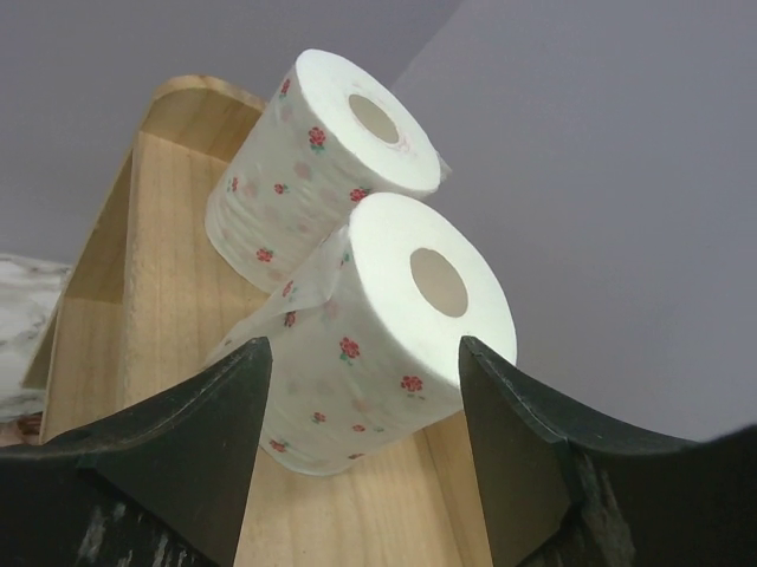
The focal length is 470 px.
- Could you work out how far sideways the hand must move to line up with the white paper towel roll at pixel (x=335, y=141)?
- Left by 1.6 cm
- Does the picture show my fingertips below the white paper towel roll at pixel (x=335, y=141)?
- Yes
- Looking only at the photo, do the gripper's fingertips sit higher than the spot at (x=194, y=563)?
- Yes
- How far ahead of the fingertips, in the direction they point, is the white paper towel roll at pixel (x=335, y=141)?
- 12.2 cm
